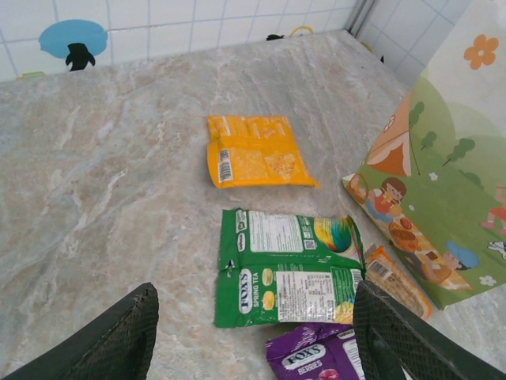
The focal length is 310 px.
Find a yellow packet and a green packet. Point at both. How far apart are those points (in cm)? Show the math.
Yellow packet: at (251, 150), depth ≈ 41.1 cm
Green packet: at (269, 293), depth ≈ 30.8 cm
Gap in the image plane ≈ 15.7 cm
Depth gap = 41.1 - 30.8 = 10.3 cm
Distance = sqrt(gap in the image plane^2 + depth gap^2) = sqrt(15.7^2 + 10.3^2) = 18.8 cm
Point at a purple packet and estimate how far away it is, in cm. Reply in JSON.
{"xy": [317, 351], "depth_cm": 29.2}
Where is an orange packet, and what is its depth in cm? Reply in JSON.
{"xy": [383, 272], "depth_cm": 36.6}
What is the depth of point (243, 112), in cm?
48.5
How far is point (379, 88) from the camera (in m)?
0.628
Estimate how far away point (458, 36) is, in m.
0.258
